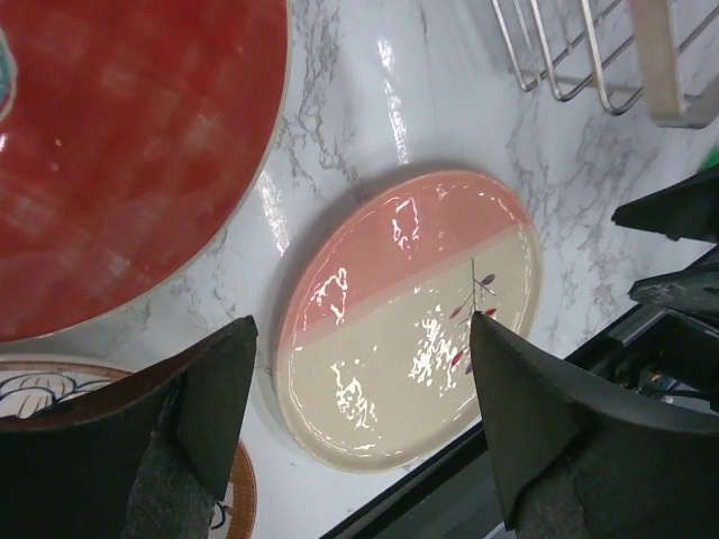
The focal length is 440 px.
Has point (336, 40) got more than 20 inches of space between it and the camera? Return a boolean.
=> False
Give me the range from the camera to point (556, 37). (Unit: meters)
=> Point (556, 37) sits about 0.277 meters away.
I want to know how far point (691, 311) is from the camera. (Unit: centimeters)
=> I'd say 25.5 centimeters.
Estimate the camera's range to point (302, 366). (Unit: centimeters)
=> Its depth is about 25.6 centimeters.
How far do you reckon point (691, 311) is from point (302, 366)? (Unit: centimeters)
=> Around 22.9 centimeters.
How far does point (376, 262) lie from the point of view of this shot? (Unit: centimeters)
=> The camera is 25.2 centimeters from point (376, 262).
